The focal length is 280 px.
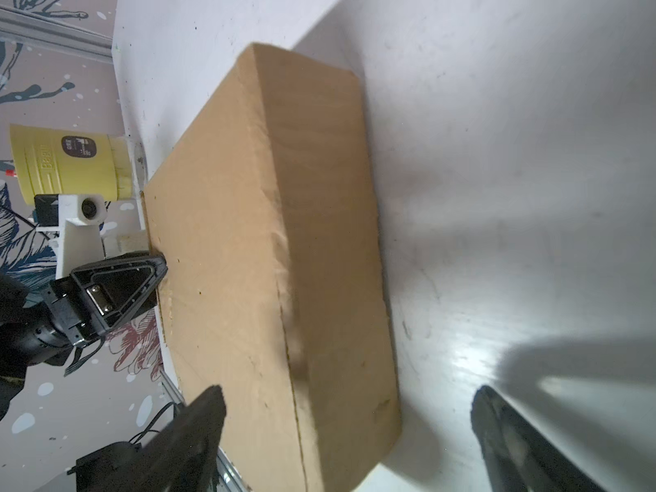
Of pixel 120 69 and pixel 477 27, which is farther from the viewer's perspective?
pixel 120 69

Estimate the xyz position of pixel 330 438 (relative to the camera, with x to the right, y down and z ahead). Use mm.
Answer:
(2, 70, 109)

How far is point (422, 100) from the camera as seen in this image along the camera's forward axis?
0.101 meters

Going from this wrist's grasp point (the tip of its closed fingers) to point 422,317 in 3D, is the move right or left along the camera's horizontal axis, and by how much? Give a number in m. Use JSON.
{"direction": "right", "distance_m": 0.035}

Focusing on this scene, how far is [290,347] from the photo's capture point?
0.105 m

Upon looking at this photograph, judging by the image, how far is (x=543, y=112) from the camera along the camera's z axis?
0.075m

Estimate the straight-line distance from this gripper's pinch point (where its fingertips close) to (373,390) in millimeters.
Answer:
35

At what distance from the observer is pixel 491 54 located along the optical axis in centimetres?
8.2

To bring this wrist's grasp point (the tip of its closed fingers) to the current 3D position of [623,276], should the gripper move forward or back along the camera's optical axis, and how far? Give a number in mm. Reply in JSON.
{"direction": "back", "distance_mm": 27}

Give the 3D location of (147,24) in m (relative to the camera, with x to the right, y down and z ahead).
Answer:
(-0.245, -0.284, 0.395)

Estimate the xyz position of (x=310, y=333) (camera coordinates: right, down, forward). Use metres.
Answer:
(-0.006, 0.030, 0.103)

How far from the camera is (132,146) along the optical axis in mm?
525

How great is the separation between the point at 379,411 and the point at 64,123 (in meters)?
0.870

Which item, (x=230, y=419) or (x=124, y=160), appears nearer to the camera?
(x=230, y=419)

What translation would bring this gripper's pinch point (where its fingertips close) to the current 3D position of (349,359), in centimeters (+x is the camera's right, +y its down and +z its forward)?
(0.3, -0.5, 2.1)

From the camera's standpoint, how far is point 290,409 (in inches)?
4.45

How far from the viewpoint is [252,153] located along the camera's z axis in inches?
3.91

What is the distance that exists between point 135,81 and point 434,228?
61.5 centimetres

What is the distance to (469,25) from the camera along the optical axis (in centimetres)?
8.5

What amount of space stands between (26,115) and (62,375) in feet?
1.712

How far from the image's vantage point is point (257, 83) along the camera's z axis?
93 mm

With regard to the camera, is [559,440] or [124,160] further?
[124,160]

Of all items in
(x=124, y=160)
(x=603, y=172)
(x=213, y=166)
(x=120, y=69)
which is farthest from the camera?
(x=120, y=69)

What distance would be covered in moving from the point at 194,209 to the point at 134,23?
46.8 centimetres

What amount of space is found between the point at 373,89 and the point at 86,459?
0.594m

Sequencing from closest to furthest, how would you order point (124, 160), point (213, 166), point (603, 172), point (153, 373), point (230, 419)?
point (603, 172), point (213, 166), point (230, 419), point (124, 160), point (153, 373)

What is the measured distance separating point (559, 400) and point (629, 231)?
0.053m
